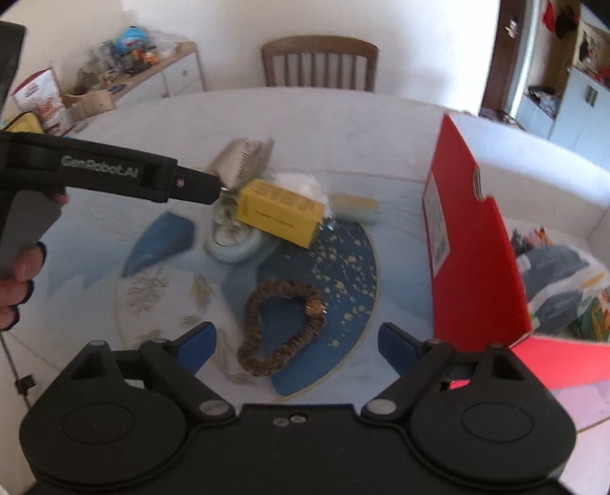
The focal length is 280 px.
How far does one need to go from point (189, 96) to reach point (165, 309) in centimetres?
53.7

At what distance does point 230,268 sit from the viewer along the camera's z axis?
0.247 meters

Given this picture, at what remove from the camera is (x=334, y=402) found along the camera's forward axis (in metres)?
0.176

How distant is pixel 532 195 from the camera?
0.235 m

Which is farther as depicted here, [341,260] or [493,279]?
[341,260]

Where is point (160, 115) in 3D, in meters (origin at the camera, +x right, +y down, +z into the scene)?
(-0.290, -0.306, 0.492)

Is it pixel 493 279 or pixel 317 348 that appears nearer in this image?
pixel 493 279

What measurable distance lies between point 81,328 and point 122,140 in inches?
15.84

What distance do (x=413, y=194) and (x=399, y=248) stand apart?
0.086 meters

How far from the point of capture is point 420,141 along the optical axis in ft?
1.210

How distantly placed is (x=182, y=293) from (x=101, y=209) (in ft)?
0.691

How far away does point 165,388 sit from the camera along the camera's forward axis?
65 mm

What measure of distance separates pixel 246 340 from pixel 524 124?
122.16 inches

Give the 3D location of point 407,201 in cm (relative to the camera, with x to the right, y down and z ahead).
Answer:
(11.9, -6.5, 29.0)

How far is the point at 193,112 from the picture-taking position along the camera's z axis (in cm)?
47.2

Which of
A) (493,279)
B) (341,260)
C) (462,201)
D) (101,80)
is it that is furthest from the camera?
(101,80)

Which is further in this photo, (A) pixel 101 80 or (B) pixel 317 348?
(A) pixel 101 80

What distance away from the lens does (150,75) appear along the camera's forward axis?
722 millimetres

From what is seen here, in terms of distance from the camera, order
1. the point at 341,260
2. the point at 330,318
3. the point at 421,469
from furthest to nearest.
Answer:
the point at 341,260
the point at 330,318
the point at 421,469

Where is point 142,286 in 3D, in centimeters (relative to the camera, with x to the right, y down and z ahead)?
(-14.7, 2.4, 24.0)

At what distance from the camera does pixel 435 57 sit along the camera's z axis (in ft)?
2.809

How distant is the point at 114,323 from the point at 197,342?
165 millimetres

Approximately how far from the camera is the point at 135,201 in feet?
1.040
